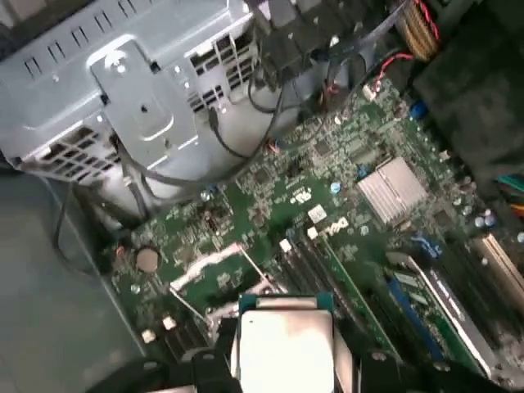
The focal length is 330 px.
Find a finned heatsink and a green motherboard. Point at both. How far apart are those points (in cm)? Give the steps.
Finned heatsink: at (391, 188), depth ≈ 27.2 cm
Green motherboard: at (299, 198), depth ≈ 28.3 cm
Gap in the image plane ≈ 7.7 cm
Depth gap = 28.3 - 27.2 = 1.1 cm
Distance = √(gap in the image plane² + depth gap²) = √(7.7² + 1.1²) = 7.8 cm
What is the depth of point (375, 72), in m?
0.29
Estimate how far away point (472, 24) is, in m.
0.19
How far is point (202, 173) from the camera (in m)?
0.30
